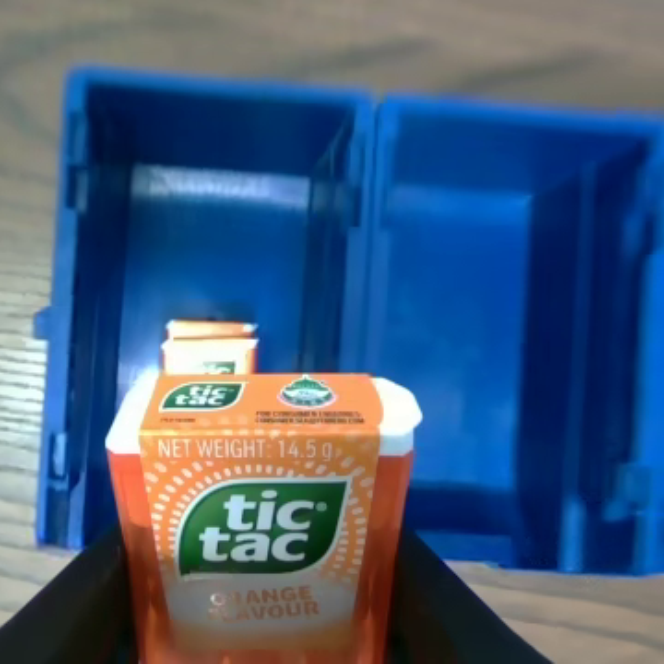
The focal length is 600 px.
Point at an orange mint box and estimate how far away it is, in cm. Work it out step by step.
Location: (264, 458)
Opposite edges: (120, 519), (399, 519)
Size in the image = 399 − 120 = 279 px
Real size ≈ 3.5 cm
Depth = focal length × real size ÷ size in the image = 600 × 3.5 ÷ 279 = 7.5 cm
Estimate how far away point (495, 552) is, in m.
0.237
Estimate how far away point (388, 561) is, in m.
0.077
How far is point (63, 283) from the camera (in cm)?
18.4
